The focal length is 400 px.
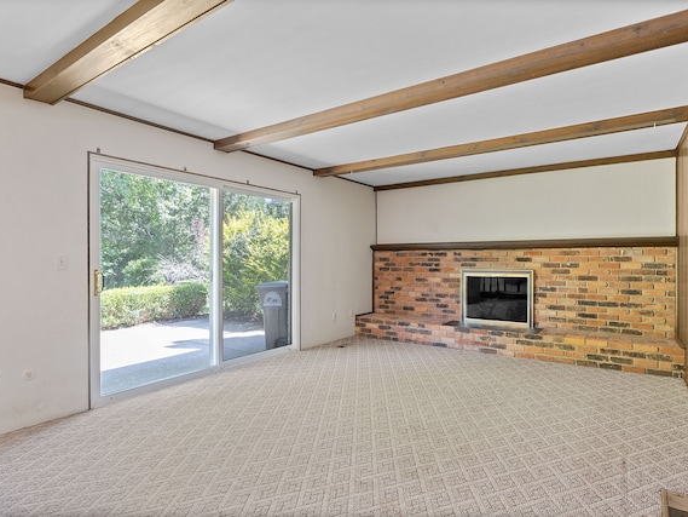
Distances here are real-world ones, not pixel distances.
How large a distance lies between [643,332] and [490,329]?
1.67 meters

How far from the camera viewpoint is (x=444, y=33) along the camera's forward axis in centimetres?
217

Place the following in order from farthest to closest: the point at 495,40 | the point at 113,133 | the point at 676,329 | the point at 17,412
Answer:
the point at 676,329 > the point at 113,133 > the point at 17,412 > the point at 495,40

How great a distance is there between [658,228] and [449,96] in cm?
346

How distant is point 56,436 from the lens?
283cm

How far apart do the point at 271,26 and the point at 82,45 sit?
3.69 feet

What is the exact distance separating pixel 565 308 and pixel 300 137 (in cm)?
379

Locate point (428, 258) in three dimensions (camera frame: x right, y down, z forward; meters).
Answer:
(1.29, 0.00, 6.07)

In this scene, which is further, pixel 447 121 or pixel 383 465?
pixel 447 121

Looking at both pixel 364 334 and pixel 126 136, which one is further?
pixel 364 334

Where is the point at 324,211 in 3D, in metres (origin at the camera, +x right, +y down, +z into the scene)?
(-0.26, -0.67, 5.73)

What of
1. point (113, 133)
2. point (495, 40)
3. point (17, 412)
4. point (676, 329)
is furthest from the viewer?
point (676, 329)

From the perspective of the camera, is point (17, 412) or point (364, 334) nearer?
point (17, 412)

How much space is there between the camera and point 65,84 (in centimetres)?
272

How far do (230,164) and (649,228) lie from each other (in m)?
4.84

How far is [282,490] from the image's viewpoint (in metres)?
2.12

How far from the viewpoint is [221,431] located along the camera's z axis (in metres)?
2.85

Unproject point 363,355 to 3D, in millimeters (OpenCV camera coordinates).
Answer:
(246, 1197, 4998)

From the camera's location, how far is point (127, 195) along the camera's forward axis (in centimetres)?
367

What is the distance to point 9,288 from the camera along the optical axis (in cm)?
292

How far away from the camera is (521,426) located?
2.82 m

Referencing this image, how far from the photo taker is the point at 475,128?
376cm

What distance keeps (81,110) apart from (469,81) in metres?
2.99
